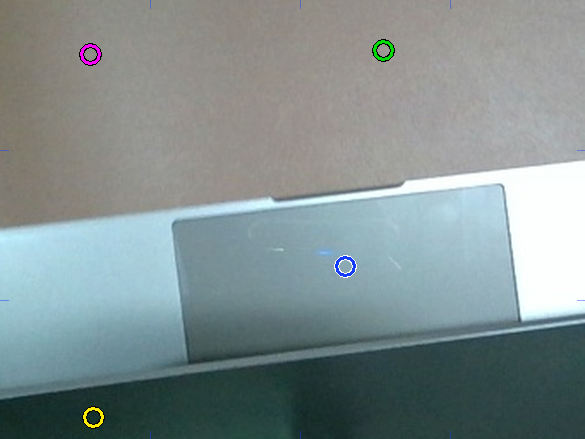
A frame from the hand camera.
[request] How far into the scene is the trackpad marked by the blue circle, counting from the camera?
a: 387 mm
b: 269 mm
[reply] b
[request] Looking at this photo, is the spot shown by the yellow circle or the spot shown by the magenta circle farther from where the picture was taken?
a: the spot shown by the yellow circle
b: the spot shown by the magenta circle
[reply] b
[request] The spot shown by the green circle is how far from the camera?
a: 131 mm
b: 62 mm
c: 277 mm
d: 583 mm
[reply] c
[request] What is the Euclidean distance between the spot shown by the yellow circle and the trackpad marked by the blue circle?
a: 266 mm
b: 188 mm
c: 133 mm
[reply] c
